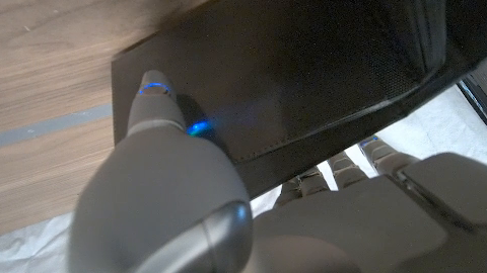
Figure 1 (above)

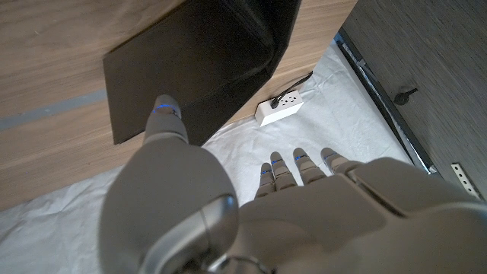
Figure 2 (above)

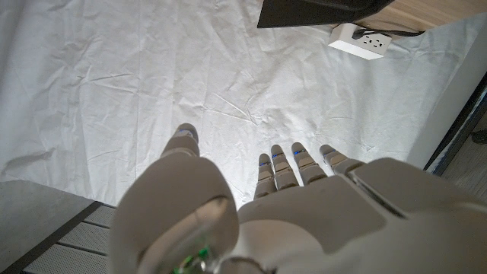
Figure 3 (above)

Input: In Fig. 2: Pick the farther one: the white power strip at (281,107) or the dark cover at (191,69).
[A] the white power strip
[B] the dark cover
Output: [A]
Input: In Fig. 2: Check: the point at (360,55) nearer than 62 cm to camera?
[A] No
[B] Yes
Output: [A]
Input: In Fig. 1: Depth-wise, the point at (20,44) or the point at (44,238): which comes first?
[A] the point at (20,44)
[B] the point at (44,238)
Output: [A]
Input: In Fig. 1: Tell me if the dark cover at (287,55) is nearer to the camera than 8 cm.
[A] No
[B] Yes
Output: [A]
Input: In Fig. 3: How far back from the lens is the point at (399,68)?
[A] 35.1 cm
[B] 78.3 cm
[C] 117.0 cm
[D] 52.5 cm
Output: [D]
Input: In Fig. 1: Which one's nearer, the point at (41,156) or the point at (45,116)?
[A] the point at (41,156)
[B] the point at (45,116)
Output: [B]
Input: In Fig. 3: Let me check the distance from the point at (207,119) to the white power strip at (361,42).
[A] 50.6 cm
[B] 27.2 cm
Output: [A]
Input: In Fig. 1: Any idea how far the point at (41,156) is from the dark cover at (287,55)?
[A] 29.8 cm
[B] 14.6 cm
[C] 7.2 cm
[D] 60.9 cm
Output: [A]
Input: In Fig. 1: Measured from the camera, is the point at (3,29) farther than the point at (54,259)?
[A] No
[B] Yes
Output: [A]
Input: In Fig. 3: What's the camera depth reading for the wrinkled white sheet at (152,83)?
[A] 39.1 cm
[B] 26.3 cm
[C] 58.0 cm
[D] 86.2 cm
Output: [C]
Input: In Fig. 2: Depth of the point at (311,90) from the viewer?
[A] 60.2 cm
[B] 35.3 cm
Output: [A]
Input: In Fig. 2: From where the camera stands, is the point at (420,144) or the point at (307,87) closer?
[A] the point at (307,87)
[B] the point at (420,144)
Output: [A]
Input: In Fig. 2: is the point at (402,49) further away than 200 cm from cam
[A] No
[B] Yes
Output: [A]
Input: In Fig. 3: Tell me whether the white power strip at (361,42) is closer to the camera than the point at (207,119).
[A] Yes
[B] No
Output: [A]
